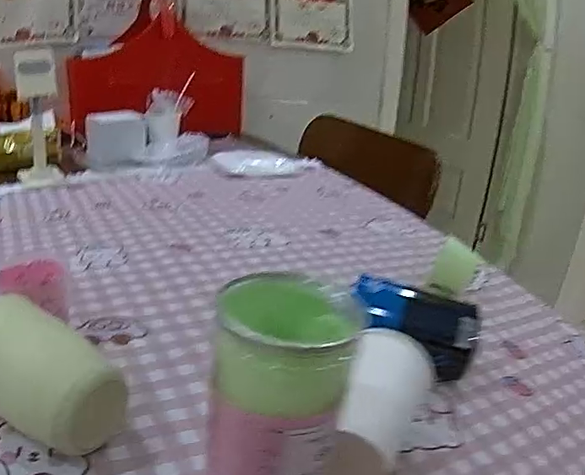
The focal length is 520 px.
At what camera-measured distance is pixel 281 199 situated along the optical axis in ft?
2.67

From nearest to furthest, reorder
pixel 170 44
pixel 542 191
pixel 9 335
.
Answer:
1. pixel 9 335
2. pixel 170 44
3. pixel 542 191

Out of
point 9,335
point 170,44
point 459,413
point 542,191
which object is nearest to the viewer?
point 9,335

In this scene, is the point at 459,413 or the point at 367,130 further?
the point at 367,130

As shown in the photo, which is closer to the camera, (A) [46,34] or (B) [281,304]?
(B) [281,304]

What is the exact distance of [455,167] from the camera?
2.50m

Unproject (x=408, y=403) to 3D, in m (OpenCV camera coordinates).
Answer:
(0.075, 0.099, 0.308)

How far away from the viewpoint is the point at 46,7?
3.703 feet

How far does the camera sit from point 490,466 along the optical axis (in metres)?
0.33

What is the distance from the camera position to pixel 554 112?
2152 millimetres

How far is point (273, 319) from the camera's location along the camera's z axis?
22.5 cm

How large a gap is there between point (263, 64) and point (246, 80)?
0.07 metres

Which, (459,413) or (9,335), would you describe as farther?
(459,413)

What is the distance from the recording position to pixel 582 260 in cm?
211.3

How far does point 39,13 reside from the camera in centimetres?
112.6

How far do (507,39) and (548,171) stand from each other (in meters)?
0.62

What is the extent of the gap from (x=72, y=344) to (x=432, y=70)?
2.48 meters

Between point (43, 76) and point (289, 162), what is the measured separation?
0.45m

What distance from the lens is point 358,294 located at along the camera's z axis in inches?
16.36

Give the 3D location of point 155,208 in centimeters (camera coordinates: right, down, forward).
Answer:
(-19.0, -4.4, 72.1)

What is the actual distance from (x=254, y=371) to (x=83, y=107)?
107.6cm

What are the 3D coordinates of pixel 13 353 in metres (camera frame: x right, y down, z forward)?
(-0.162, 0.064, 0.267)

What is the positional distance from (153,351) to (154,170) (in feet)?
1.83
